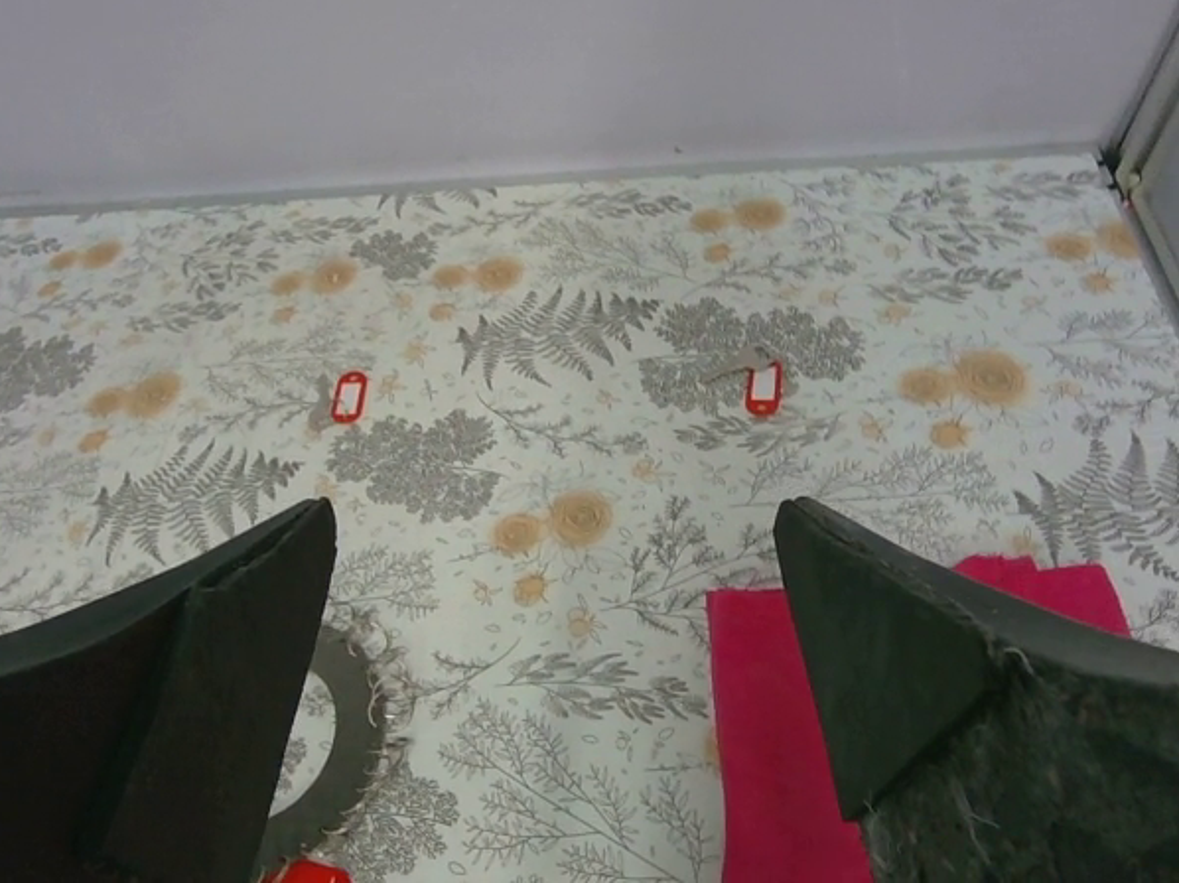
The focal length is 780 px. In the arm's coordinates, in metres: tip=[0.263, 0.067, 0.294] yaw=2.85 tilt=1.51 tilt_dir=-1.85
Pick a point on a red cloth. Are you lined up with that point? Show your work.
Red cloth: pixel (787, 834)
Where the gripper would land if lowered straight down: (662, 803)
Gap right in the picture ≈ 0.057 m
Gap up in the picture ≈ -0.017 m
Picture right, in the arm's axes = (cos(yaw), sin(yaw)) = (cos(2.85), sin(2.85)) = (-0.958, 0.287)
Picture up, in the arm's axes = (-sin(yaw), cos(yaw)) = (-0.287, -0.958)
Move = gap right × picture right + gap up × picture up = 0.057 × (-0.958, 0.287) + (-0.017) × (-0.287, -0.958) = (-0.050, 0.033) m
Goal = tip + move = (0.263, 0.067) + (-0.050, 0.033) = (0.213, 0.100) m
Length of the move = √((-0.050)² + 0.033²) = 0.060 m
Lined up (within 0.02 m)? 0.060 ≥ 0.02, so no
